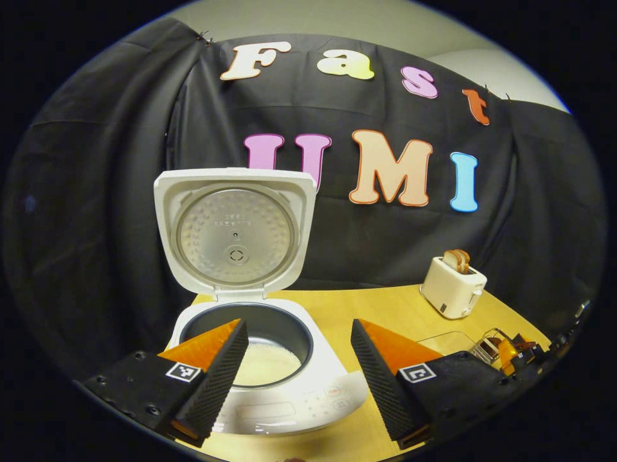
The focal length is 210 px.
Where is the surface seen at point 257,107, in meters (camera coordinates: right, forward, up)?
(-0.177, 0.589, 0.500)

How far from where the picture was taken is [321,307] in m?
0.57

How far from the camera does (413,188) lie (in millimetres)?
660

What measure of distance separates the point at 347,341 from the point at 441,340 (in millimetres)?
257

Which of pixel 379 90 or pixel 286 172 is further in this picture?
pixel 379 90

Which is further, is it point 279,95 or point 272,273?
point 279,95

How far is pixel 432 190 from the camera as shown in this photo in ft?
2.17

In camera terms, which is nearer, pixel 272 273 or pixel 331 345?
pixel 272 273

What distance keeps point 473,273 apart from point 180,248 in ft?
2.33

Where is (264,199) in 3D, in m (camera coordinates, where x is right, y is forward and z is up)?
(-0.060, 0.273, 0.049)

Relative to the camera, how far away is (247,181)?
0.830 feet

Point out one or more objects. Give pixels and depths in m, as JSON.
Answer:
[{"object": "rice cooker", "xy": [270, 359], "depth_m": 0.288}]

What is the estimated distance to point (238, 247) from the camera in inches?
11.79

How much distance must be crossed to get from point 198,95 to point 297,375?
93.1cm

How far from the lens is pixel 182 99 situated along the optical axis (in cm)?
48.8

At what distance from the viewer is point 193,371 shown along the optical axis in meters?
0.06

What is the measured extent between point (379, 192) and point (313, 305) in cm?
47.2

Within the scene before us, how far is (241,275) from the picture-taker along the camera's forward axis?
12.71 inches
